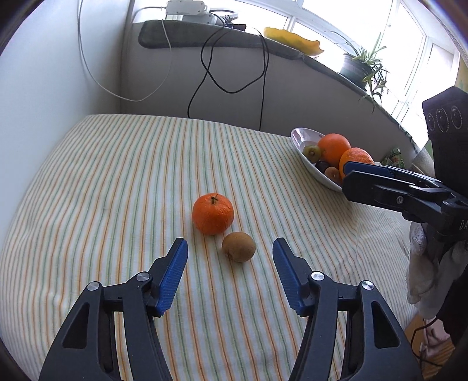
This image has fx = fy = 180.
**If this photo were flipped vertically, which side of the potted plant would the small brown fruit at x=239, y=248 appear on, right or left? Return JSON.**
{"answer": "left"}

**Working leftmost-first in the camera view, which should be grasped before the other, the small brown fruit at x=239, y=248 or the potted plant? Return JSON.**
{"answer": "the small brown fruit"}

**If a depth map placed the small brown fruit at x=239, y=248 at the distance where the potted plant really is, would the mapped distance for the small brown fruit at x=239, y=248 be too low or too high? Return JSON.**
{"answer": "too high"}

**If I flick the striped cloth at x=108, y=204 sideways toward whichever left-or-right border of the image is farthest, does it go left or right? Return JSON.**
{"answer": "right"}

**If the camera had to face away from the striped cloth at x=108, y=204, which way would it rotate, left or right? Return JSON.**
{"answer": "right"}

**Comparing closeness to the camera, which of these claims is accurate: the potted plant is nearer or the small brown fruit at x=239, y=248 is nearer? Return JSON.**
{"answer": "the small brown fruit is nearer"}

